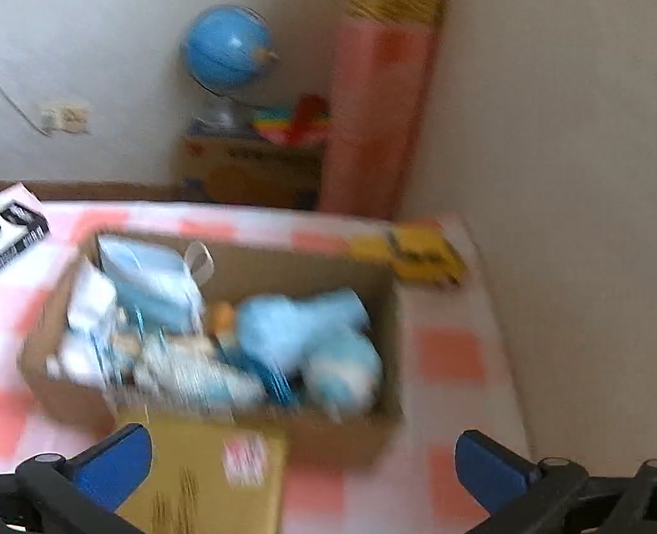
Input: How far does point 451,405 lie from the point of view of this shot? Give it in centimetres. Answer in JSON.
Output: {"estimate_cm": 32.7}
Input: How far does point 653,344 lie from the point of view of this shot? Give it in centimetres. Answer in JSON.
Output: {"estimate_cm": 20.8}
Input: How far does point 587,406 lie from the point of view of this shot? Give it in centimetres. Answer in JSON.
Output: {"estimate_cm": 25.7}
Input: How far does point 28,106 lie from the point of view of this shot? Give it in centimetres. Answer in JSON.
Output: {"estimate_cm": 114.3}
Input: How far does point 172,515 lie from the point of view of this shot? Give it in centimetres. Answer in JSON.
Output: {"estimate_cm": 18.7}
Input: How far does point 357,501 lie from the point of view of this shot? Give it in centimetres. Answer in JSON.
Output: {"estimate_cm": 26.3}
